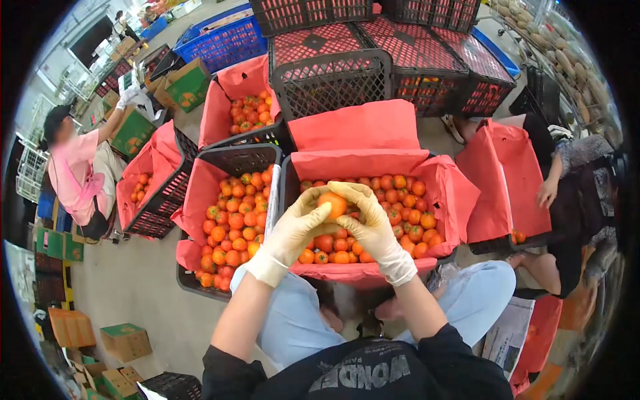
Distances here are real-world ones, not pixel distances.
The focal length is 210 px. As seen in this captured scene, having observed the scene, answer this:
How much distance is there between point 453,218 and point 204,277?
79.5cm

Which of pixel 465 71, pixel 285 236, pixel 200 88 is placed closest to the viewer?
pixel 285 236

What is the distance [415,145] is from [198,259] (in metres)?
0.839

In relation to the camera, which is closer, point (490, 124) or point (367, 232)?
point (367, 232)

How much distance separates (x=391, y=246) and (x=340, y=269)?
206 millimetres

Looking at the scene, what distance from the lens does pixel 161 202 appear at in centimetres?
70.7

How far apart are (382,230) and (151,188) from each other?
1.124m

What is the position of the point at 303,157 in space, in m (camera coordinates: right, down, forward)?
(-0.041, -0.144, 0.591)

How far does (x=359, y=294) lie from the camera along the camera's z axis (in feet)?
2.260

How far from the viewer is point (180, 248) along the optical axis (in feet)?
1.803

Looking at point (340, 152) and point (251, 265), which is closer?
point (251, 265)

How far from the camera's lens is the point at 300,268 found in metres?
0.501

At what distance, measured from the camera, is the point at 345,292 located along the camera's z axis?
2.317 ft

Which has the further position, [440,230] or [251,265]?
[440,230]

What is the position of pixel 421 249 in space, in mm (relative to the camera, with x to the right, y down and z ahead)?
(310, 129, 547)

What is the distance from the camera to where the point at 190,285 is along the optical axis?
59.0 centimetres

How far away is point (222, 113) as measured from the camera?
79.2 centimetres

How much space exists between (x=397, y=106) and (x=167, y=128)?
923mm

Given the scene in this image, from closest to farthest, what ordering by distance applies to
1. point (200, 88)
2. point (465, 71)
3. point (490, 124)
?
point (465, 71) → point (490, 124) → point (200, 88)

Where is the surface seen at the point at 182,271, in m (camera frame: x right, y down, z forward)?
(-0.469, 0.228, 0.576)

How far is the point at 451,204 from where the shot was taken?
48.8 cm

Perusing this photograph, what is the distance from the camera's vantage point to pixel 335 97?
0.552 metres

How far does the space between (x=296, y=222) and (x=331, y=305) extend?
581mm
